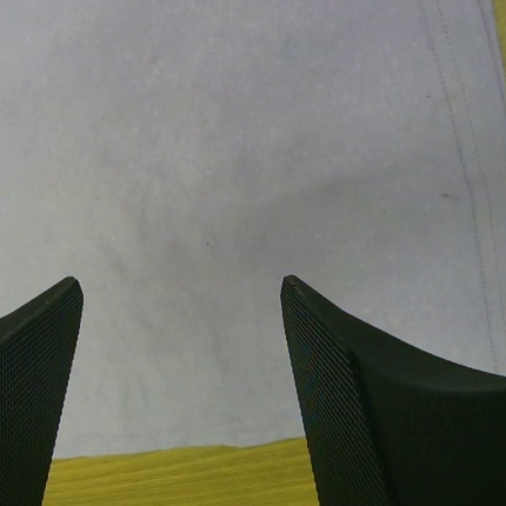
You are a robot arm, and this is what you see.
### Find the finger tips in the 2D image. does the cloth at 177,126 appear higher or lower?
The cloth at 177,126 is higher in the 2D image.

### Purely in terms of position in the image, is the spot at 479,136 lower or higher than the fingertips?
The spot at 479,136 is higher in the image.

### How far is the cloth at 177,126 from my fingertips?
The cloth at 177,126 is 0.113 meters away.

